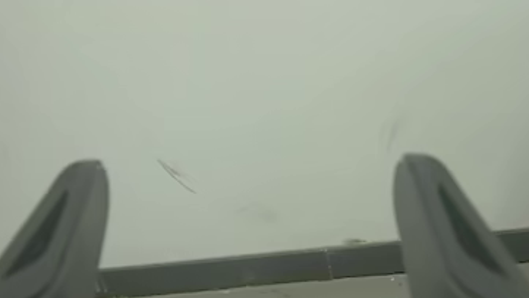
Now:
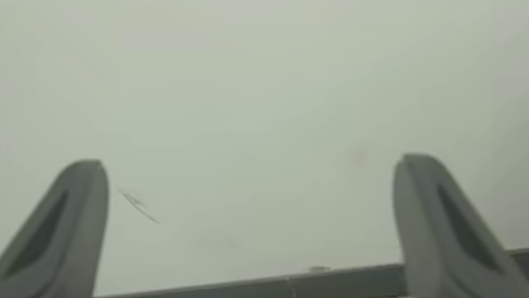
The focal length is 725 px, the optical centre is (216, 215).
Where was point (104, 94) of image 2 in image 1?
[145, 64]
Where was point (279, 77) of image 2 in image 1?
[320, 48]
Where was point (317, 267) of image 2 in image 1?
[353, 241]
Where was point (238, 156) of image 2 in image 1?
[276, 127]
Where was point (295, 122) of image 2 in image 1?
[335, 94]
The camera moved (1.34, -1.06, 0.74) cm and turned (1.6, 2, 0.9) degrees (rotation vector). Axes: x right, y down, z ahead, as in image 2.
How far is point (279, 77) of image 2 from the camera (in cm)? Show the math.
Same point in image 1: (320, 48)
Lens distortion: small
With the camera's turn undone = (320, 48) rotated by (-1.6, -2, -0.9) degrees = (291, 68)
Parallax in x = 291 - 279 = 12 px
Pixels from centre = 291 - 216 = 75 px
Depth = (focal length · move right - pixels from centre · move ahead) / parallax = (725 · 1.34 - 75 · 0.74) / 12 = (971.5 - 55.5) / 12 = 916 / 12 = 76.3 cm
